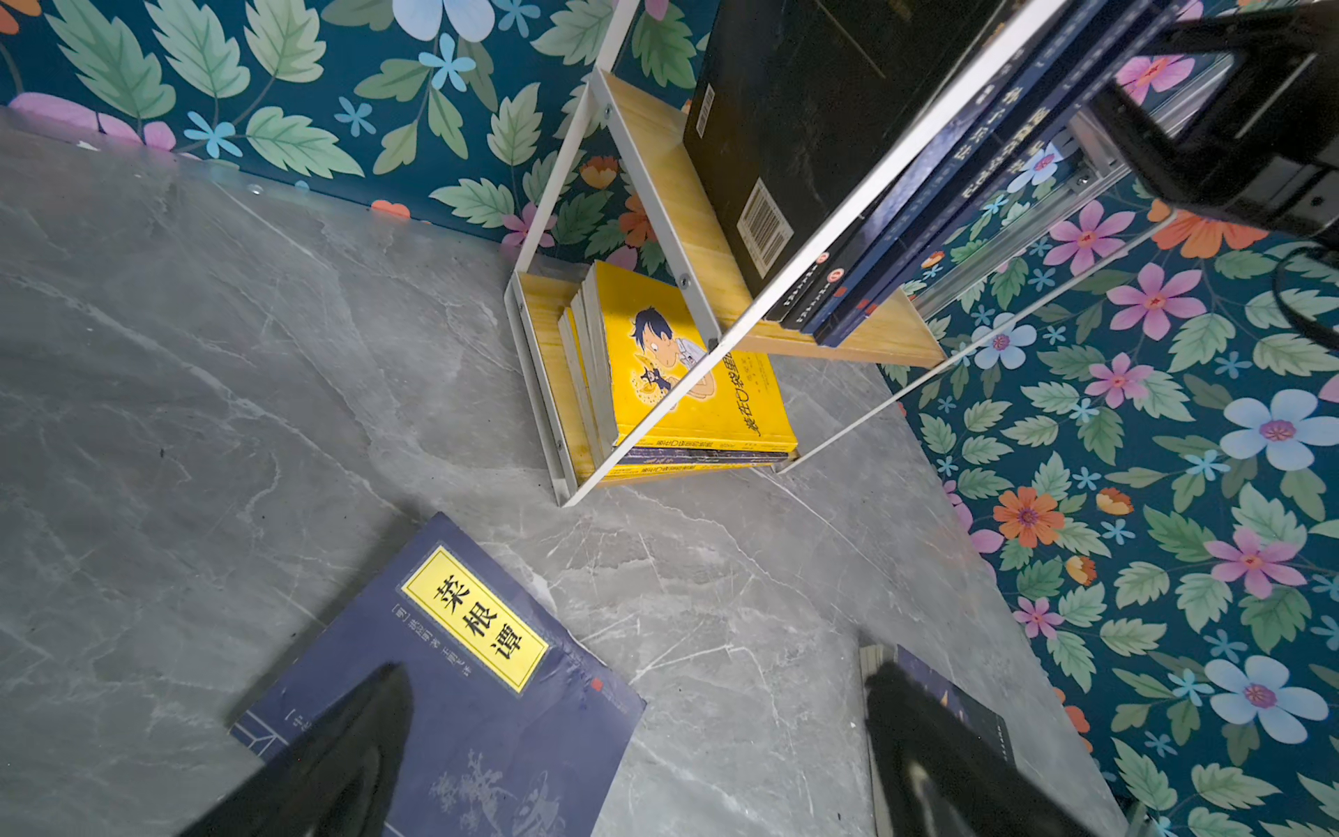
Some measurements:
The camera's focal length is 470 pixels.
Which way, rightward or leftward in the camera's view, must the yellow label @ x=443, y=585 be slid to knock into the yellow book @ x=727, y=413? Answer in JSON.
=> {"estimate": "rightward"}
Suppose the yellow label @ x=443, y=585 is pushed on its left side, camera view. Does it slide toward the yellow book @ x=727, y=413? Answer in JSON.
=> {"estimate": "yes"}
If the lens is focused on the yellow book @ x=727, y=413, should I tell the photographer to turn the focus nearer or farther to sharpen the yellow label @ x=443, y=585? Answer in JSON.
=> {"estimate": "nearer"}
